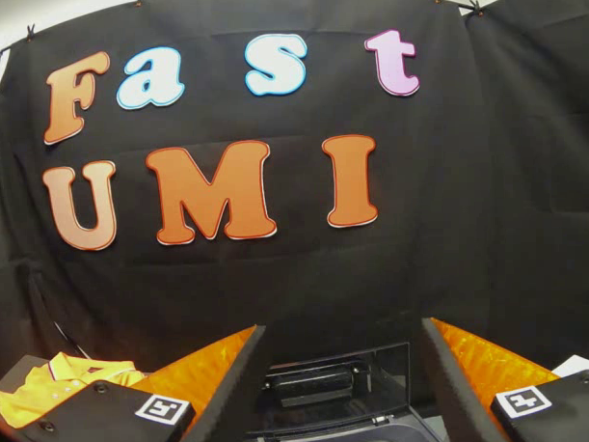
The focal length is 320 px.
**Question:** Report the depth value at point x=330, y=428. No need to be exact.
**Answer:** 51cm

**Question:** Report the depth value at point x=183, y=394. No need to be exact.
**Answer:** 9cm

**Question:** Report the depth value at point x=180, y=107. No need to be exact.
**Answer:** 86cm

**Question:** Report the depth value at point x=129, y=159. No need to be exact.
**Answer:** 87cm

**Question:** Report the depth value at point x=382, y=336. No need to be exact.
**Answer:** 101cm

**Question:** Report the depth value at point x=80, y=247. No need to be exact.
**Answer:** 92cm

